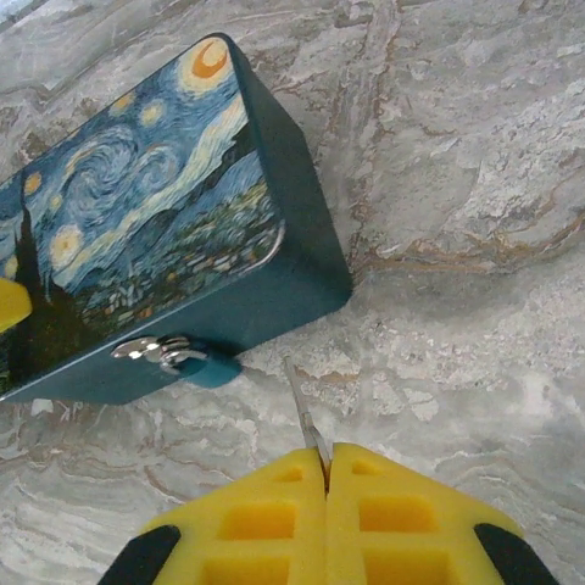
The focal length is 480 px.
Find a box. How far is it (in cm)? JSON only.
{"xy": [137, 221], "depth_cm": 21.1}
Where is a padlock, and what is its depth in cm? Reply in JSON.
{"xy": [195, 361], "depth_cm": 23.1}
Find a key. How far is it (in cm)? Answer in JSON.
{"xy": [306, 421], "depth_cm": 22.5}
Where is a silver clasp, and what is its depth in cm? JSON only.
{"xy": [145, 350], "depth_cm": 20.6}
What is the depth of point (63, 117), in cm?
40.3
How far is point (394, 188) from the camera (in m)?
0.245
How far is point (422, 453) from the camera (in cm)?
20.3
